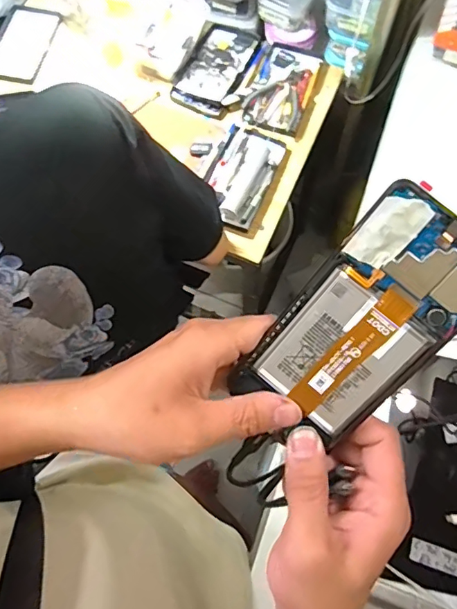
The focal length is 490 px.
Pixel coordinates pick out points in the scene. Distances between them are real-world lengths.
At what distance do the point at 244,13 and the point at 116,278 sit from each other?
66.4 cm

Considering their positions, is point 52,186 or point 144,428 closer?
point 144,428

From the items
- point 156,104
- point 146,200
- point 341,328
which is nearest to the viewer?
point 341,328

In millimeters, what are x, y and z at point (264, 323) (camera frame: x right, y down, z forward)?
(21, 11, 287)

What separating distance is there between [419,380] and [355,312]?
0.457 meters

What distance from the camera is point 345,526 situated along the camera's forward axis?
27.7cm

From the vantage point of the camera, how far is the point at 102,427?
27.2 centimetres

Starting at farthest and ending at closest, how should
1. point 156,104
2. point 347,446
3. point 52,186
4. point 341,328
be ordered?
1. point 156,104
2. point 52,186
3. point 347,446
4. point 341,328

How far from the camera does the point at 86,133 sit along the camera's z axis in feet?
1.889

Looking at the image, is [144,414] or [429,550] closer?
[144,414]

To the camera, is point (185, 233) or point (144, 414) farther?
point (185, 233)

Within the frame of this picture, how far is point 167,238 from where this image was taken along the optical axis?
0.707m

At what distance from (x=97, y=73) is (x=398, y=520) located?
92.4cm

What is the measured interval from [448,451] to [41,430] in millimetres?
527

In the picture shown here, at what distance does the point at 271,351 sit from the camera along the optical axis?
281mm

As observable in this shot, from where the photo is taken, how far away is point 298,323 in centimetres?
26.9

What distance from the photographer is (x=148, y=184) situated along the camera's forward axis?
2.109ft

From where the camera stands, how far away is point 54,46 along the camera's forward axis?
94.7cm

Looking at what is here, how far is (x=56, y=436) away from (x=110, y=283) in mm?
435

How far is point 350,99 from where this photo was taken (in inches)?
37.93

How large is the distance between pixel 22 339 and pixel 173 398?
38.7 cm

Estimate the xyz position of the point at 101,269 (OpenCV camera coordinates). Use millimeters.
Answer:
(-172, -49, 675)

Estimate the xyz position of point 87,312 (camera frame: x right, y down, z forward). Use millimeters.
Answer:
(-177, 10, 627)
